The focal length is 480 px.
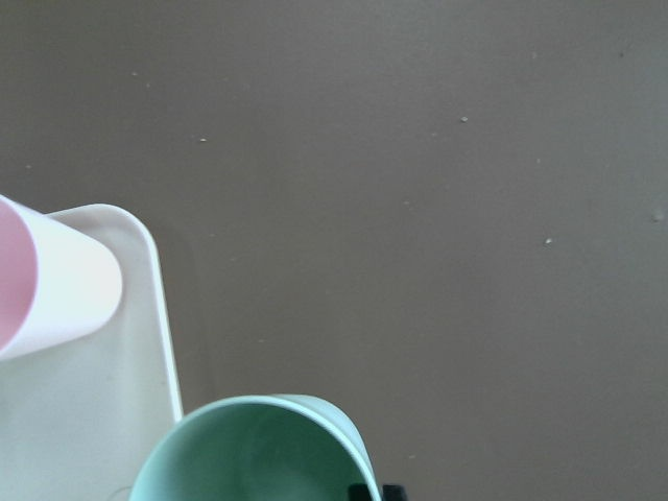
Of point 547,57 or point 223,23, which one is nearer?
point 547,57

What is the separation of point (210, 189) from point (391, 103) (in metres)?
0.115

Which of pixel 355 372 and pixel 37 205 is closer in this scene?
pixel 355 372

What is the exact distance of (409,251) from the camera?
0.863 ft

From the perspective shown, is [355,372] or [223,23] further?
[223,23]

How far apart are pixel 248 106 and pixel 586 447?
0.845 ft

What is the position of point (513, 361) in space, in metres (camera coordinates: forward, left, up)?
(0.251, -0.092, -0.059)

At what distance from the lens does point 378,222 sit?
26.7 cm

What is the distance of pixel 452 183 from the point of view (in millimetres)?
265

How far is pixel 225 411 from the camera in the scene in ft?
0.629

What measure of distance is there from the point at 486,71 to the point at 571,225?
0.097 meters

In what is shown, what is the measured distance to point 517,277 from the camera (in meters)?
0.256

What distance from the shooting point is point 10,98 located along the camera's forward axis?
0.975 ft

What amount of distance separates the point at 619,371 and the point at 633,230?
7.4 centimetres

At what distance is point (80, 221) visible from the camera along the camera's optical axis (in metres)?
0.277

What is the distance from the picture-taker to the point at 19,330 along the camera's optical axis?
195 mm

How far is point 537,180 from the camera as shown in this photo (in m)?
0.261

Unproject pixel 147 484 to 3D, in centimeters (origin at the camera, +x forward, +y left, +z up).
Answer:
(16.8, 6.5, -8.2)

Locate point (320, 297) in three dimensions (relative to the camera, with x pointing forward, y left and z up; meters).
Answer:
(0.265, 0.008, -0.027)

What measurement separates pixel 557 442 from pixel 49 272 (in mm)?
253

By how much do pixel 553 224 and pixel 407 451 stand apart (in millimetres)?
142
